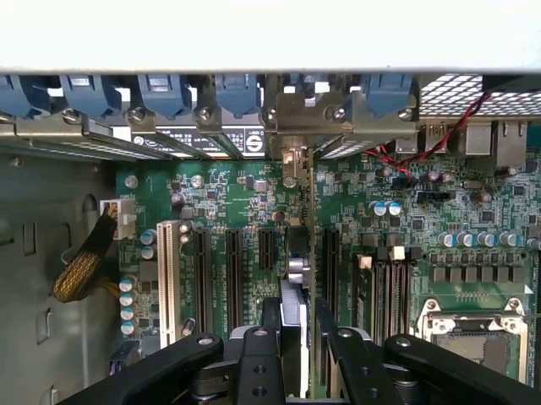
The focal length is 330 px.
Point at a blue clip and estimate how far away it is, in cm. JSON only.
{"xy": [237, 90], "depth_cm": 8.7}
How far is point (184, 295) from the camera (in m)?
0.214
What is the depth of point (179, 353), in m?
0.093
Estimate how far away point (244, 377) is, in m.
0.078
